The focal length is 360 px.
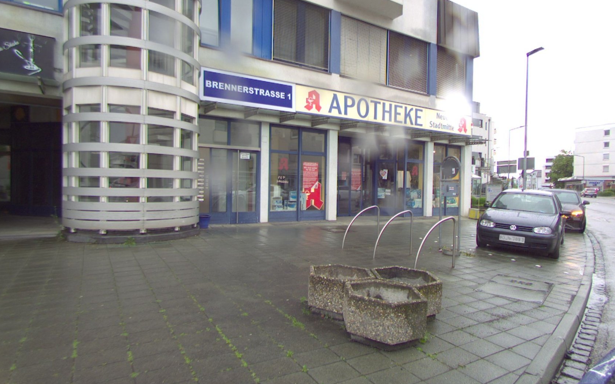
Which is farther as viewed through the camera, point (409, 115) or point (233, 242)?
point (409, 115)

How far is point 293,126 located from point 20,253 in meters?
7.78

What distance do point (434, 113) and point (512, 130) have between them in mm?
35194

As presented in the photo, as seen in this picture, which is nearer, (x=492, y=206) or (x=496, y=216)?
(x=496, y=216)

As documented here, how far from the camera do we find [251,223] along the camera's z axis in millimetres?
10955

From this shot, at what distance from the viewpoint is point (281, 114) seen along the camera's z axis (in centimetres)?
1114

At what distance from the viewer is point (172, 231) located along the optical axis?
8887 millimetres

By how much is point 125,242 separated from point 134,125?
107 inches

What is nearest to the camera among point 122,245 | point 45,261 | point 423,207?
point 45,261

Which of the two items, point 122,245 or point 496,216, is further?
point 496,216

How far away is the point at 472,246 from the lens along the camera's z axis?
28.7 feet

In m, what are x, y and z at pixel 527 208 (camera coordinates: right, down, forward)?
(5.25, 0.38, 8.67)

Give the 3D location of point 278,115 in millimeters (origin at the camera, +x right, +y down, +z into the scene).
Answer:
(-891, -2303, 11328)

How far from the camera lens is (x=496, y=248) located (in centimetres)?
833

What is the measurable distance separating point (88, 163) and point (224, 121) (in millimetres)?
3968

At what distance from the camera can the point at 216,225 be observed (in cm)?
1037

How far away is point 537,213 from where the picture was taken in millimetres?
8061

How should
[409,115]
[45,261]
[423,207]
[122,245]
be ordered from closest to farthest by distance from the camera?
[45,261] < [122,245] < [409,115] < [423,207]

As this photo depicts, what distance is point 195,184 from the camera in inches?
398

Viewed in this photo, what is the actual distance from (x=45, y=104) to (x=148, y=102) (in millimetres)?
4552

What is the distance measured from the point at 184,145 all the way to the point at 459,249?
726 centimetres

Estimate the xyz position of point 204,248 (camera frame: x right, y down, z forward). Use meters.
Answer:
(-1.98, 1.04, 7.04)

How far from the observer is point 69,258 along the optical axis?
5.83 m
